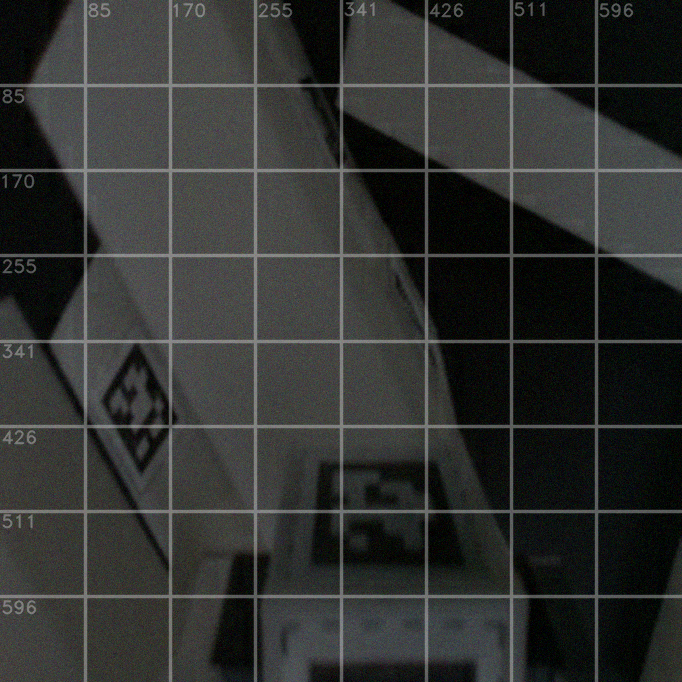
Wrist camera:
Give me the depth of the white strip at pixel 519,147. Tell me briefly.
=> Estimated at 141 mm.
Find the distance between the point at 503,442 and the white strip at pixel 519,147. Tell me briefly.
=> Around 71 mm, point to point.
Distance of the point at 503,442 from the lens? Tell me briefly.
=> Close to 185 mm.
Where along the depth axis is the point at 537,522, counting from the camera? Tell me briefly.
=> 188 mm, roughly.
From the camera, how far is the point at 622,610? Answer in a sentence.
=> The point at 622,610 sits about 190 mm away.
